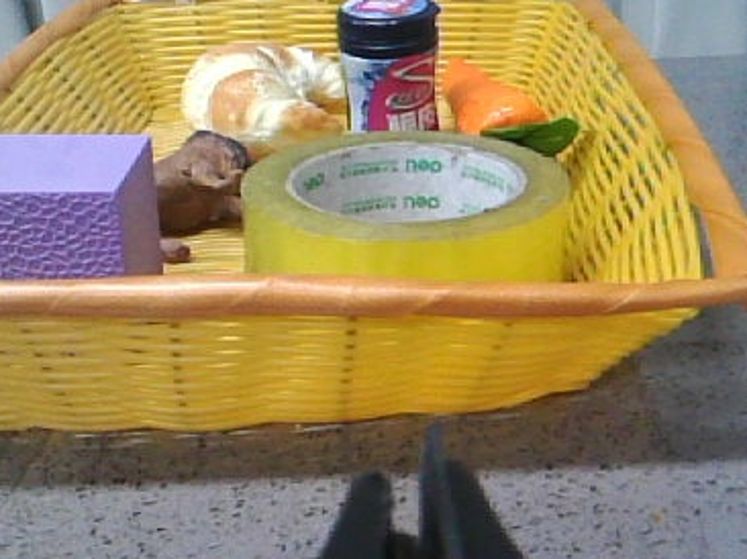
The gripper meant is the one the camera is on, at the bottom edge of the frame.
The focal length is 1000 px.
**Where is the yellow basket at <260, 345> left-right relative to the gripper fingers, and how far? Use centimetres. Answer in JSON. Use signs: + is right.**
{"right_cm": -4.1}

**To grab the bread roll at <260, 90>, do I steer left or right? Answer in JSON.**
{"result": "left"}

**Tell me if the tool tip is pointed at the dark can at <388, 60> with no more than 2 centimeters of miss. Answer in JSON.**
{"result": true}

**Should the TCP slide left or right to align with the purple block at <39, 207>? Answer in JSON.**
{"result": "left"}

